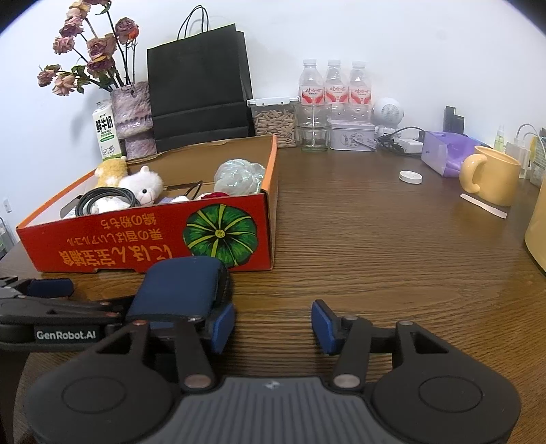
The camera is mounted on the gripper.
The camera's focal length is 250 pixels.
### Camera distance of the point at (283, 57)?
529 mm.

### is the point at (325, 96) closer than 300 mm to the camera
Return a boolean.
False

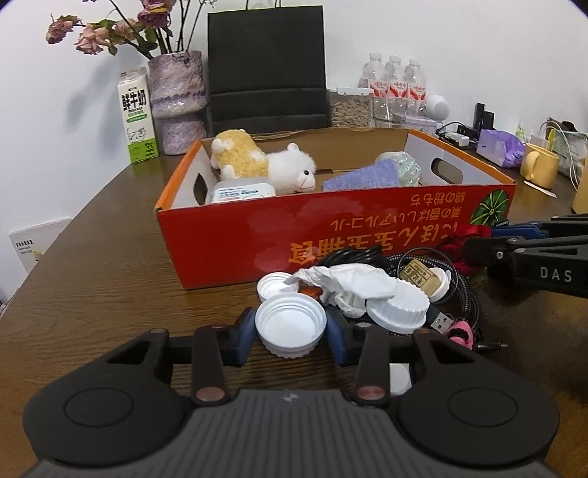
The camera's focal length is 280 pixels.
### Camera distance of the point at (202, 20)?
479 mm.

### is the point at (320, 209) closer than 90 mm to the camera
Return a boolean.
False

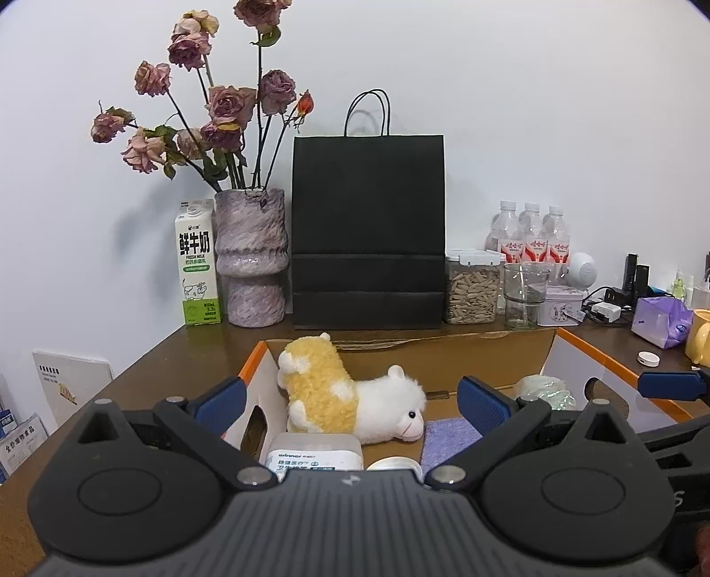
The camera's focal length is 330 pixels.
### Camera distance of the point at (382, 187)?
515 mm.

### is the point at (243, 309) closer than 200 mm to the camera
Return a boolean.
False

